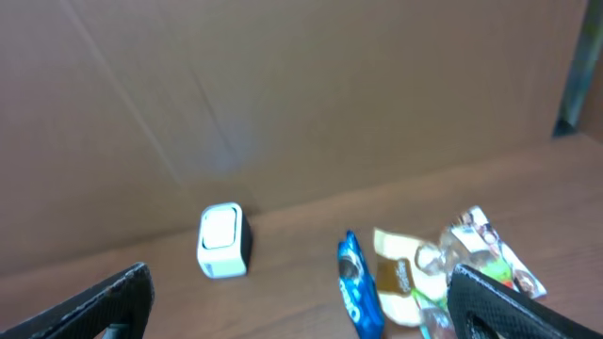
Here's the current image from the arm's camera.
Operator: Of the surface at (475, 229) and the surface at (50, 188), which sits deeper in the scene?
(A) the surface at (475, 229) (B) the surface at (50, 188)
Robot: B
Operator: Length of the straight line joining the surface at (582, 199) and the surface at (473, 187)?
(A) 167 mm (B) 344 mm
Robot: A
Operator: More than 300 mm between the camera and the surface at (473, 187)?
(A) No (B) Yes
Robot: B
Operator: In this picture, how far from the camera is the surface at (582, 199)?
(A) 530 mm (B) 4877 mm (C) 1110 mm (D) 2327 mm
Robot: A
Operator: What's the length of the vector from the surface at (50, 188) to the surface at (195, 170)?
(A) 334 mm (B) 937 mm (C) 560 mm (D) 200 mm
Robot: A
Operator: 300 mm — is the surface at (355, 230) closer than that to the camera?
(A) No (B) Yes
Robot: A
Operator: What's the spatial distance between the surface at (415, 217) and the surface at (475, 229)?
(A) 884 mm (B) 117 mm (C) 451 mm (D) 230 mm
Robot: B
